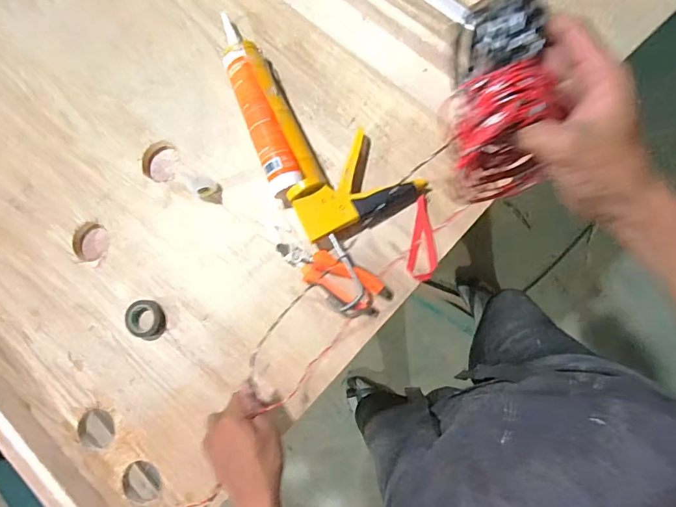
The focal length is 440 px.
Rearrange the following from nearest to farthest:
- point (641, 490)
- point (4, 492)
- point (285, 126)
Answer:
point (641, 490)
point (285, 126)
point (4, 492)

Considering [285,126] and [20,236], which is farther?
[20,236]

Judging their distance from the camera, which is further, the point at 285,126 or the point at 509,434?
the point at 285,126

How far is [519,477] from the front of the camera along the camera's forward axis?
33.0cm

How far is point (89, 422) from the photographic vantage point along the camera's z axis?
0.631 meters

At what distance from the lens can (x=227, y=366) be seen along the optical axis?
1.977 ft

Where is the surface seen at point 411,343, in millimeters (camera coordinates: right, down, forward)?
(243, 300, 1474)

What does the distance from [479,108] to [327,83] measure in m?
0.379

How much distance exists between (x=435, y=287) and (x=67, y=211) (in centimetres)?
110.9

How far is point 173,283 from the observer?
621 mm

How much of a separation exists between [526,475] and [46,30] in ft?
2.912

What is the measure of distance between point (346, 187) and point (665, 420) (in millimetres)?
395

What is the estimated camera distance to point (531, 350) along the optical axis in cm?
58.3

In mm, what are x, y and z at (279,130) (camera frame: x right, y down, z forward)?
(-79, -166, 584)

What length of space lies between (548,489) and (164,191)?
579 millimetres

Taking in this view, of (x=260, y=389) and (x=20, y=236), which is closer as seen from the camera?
(x=260, y=389)

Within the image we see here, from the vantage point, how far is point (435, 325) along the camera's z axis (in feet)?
4.767

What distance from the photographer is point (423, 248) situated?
0.584 meters

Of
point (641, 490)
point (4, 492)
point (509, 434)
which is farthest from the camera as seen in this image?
point (4, 492)

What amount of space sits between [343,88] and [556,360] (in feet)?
1.457

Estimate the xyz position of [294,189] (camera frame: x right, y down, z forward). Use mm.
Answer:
(-58, -84, 567)

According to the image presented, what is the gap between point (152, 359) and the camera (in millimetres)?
616

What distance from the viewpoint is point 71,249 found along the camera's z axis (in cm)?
64.6
